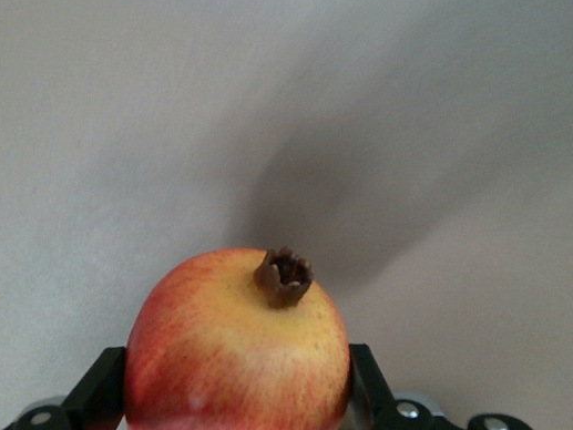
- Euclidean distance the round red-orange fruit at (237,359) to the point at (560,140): 169mm
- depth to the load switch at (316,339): Not in view
